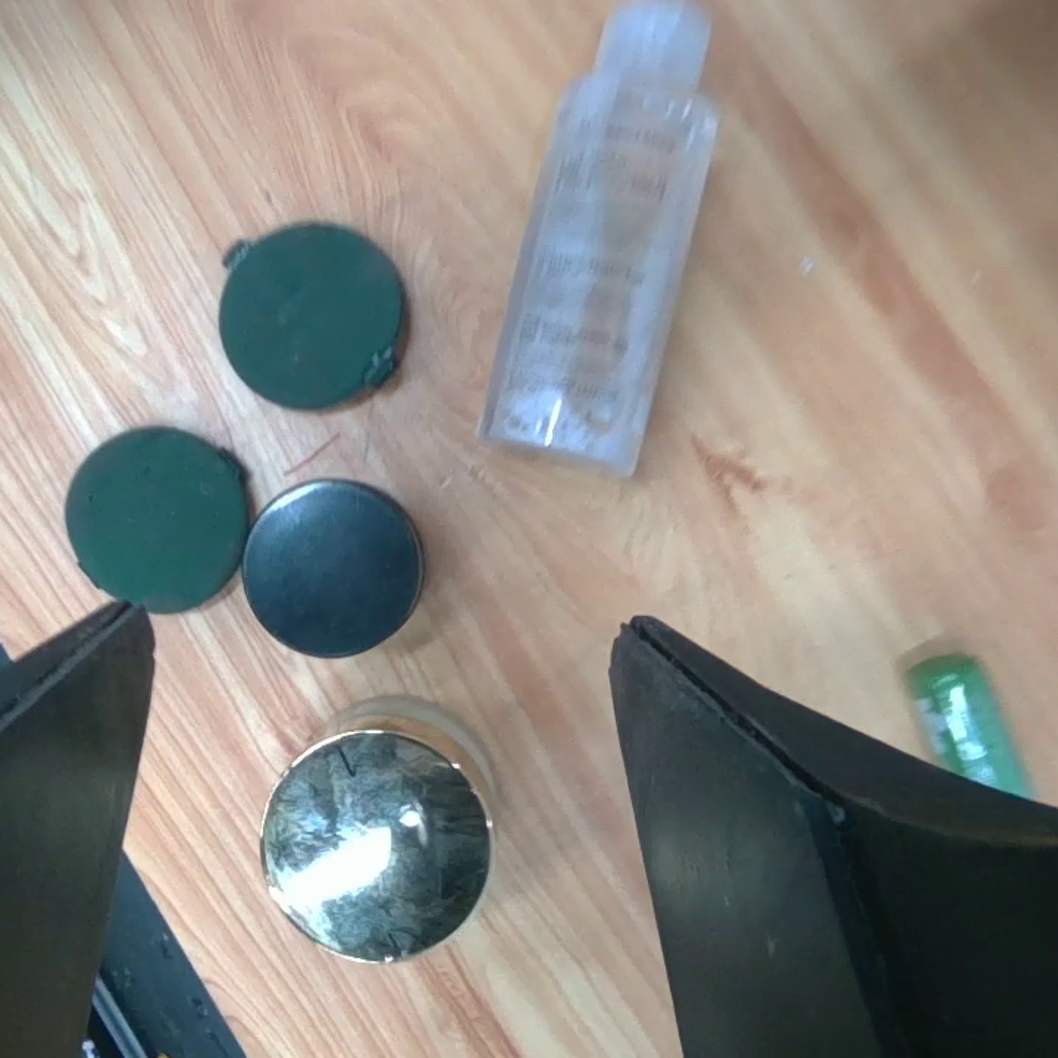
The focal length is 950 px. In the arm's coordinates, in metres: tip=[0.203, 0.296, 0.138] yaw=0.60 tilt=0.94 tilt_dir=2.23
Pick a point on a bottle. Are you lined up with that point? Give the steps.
Bottle: at (632, 134)
Going straight down, the gripper lands at: (424, 611)
Gap right in the image ≈ 0.053 m
Gap up in the image ≈ 0.114 m
Image right, in the arm's axes = (cos(yaw), sin(yaw)) = (cos(0.60), sin(0.60)) = (0.825, 0.565)
Image up, in the arm's axes = (-sin(yaw), cos(yaw)) = (-0.565, 0.825)
Move = gap right * image right + gap up * image up = 0.053 * (0.825, 0.565) + 0.114 * (-0.565, 0.825) = (-0.021, 0.124) m
Target = tip + move = (0.203, 0.296) + (-0.021, 0.124) = (0.182, 0.420) m
Distance to move = sqrt((-0.021)^2 + 0.124^2) = 0.126 m
Lined up (within 0.02 m)? 0.126 >= 0.02, so no
